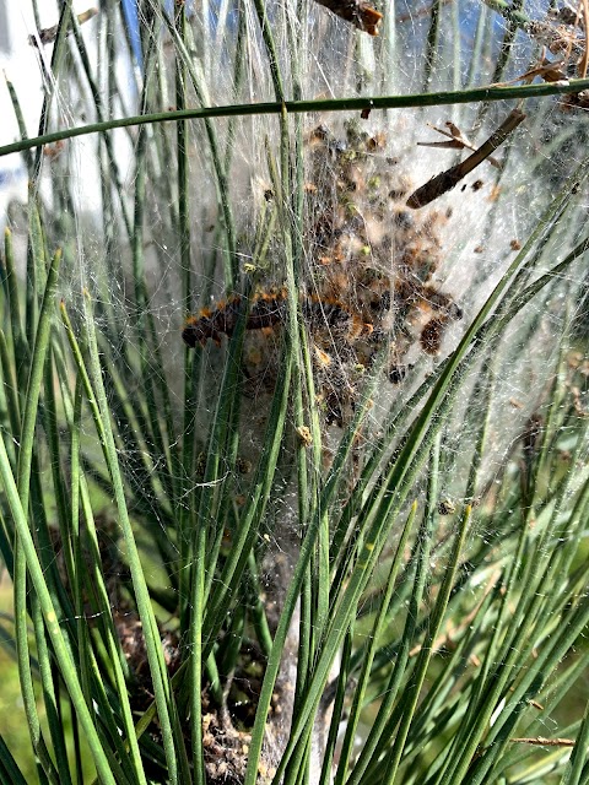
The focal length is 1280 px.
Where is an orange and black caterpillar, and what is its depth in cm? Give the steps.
Position in the image: (270, 318)
Opposite edges: (184, 325), (371, 325)
Size in pixels = 371 - 184 = 187 px
True size ≈ 3.0 cm
Distance from the camera = focal length × true size / size in pixels = 1280 × 3.0 / 187 = 20.5 cm
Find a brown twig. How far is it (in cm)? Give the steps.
Position in the image: (465, 164)
Opposite edges: (408, 206), (524, 114)
Size in pixels = √((524 - 408)² + (206 - 114)²) = 148 px
True size ≈ 2.4 cm
Distance from the camera = focal length × true size / size in pixels = 1280 × 2.4 / 148 = 20.8 cm
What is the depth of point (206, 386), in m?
0.226
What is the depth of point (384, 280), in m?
0.210
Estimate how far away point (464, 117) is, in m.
0.241
